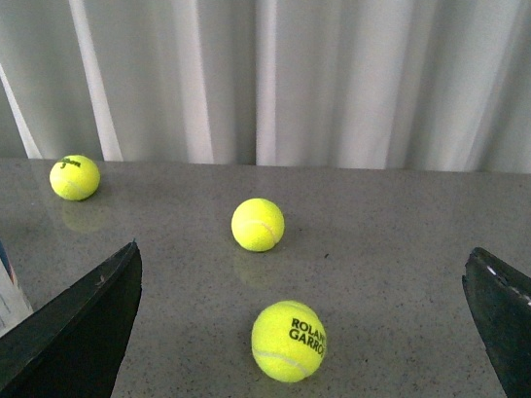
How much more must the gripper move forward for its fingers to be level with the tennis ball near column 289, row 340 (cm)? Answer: Around 13.5 centimetres.
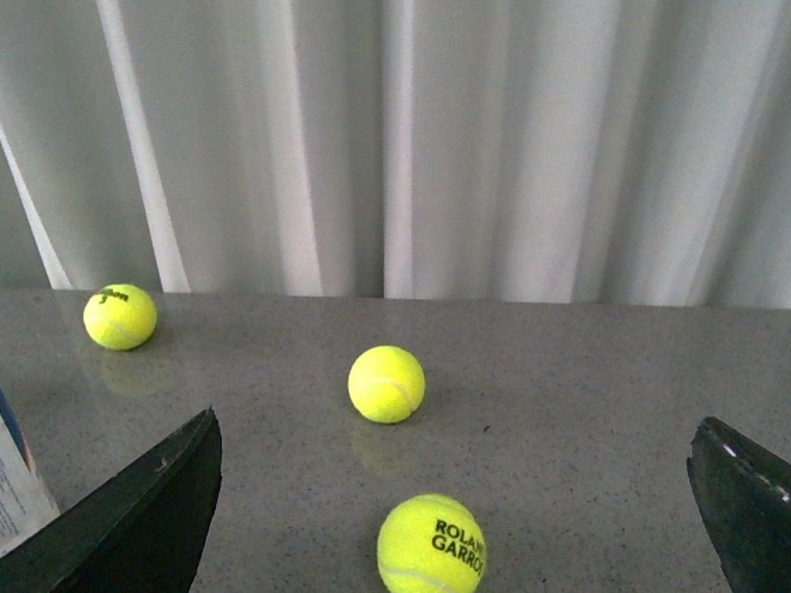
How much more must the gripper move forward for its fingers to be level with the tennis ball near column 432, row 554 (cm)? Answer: Around 13.3 centimetres.
